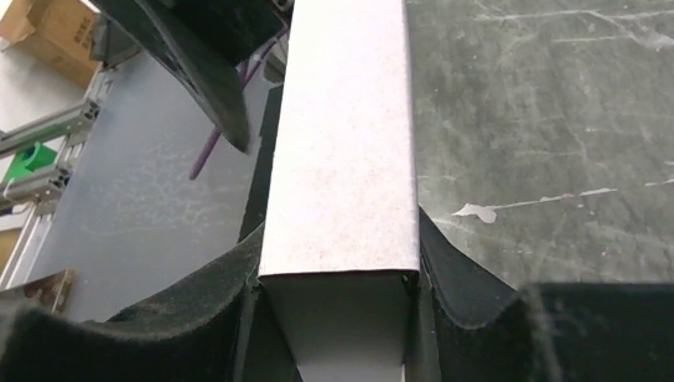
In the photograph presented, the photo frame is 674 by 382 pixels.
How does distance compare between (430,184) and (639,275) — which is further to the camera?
(430,184)

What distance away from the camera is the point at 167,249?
588 millimetres

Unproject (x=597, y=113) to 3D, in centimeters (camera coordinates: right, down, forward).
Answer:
(18.8, -5.5, 37.1)

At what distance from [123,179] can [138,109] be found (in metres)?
0.124

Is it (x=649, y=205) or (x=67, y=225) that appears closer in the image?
(x=649, y=205)

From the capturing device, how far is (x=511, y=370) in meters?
0.039

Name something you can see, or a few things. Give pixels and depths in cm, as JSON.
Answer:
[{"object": "box", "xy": [342, 124], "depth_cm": 10.2}]

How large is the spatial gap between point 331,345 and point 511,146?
32.4 centimetres

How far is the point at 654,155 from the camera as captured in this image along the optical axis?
334 mm

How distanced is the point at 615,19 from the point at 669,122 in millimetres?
106

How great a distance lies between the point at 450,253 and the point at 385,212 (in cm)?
1.9

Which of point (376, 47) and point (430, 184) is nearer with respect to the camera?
point (376, 47)

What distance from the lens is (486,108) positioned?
1.410ft

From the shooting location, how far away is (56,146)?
0.897 meters

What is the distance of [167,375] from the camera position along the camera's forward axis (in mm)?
52

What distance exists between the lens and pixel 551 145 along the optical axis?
0.381 m

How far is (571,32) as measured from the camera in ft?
1.352

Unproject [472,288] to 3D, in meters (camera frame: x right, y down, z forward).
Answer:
(0.021, 0.015, 0.084)
